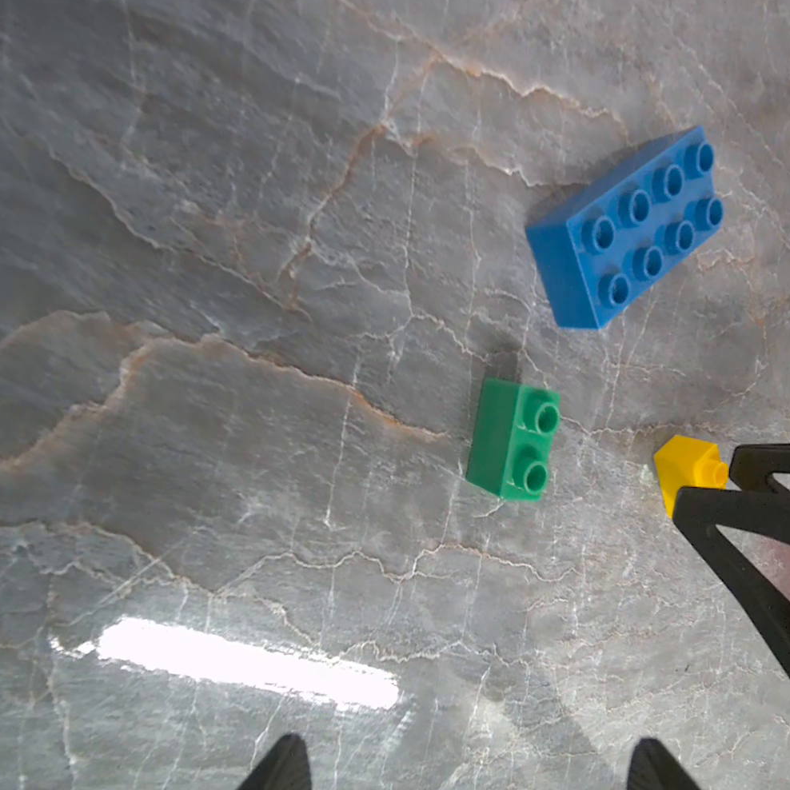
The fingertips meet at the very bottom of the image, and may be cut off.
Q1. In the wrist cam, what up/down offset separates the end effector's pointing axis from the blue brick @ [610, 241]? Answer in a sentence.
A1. The tool-frame vertical offset from the gripper line to the blue brick @ [610, 241] comes out to 2.9 in up.

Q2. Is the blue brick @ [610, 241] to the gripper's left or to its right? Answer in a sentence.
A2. Relative to the end effector, the blue brick @ [610, 241] falls on the right.

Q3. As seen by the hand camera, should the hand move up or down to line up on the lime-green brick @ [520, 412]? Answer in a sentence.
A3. In the gripper's camera frame, the direction toward the lime-green brick @ [520, 412] is up.

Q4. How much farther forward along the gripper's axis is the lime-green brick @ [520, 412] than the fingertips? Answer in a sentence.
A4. The axial distance from the jaws to the lime-green brick @ [520, 412] is 3.1 in.

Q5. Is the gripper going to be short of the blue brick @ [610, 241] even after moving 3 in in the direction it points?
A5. yes

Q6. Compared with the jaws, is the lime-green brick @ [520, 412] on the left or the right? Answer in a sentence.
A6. The lime-green brick @ [520, 412] is positioned to the gripper's right.

